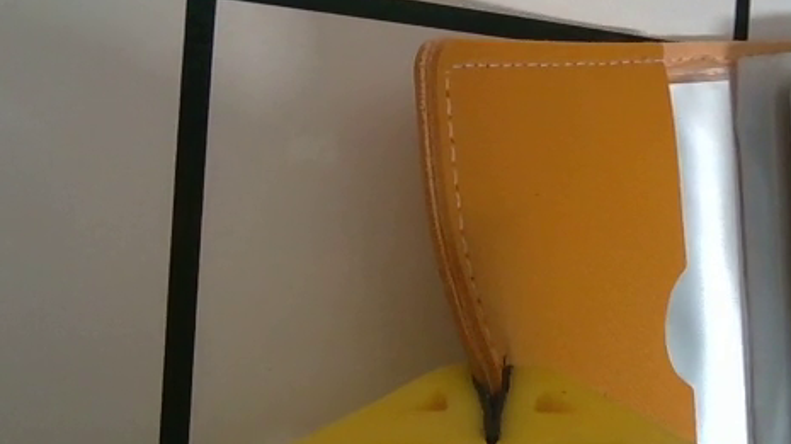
From the jaws, how far left or right is the wallet near (609, 181)?
0.020 m right
camera to the wallet near (609, 181) distance pls
0.113 m
